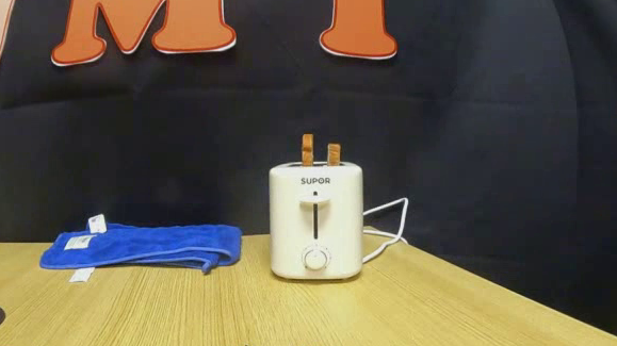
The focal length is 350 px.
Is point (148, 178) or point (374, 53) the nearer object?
point (148, 178)

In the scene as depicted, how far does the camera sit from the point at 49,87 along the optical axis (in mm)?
519

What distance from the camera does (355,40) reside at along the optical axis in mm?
659

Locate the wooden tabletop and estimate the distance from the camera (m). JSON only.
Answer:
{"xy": [461, 344], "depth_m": 0.257}

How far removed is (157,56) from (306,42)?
29.1cm

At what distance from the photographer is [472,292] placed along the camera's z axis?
37.5 centimetres

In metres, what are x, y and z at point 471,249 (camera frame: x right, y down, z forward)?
(0.387, 0.192, 0.719)

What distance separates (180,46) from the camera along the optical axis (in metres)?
0.576

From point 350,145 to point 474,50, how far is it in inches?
16.95

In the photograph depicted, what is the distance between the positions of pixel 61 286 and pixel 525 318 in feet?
1.960

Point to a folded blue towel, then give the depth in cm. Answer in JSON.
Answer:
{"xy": [142, 246], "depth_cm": 51.3}

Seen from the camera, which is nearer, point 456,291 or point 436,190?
point 456,291

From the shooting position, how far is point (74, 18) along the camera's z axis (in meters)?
0.502

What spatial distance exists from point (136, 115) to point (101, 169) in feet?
0.465

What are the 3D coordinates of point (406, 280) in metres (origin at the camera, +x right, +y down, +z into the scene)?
(0.137, 0.162, 0.433)

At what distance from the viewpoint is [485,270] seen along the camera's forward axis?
0.700 m

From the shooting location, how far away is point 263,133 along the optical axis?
65.5 centimetres

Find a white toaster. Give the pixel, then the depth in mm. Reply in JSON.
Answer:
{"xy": [315, 232], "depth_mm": 424}

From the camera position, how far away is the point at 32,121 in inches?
20.48

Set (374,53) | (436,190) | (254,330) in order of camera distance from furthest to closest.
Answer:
(436,190) → (374,53) → (254,330)
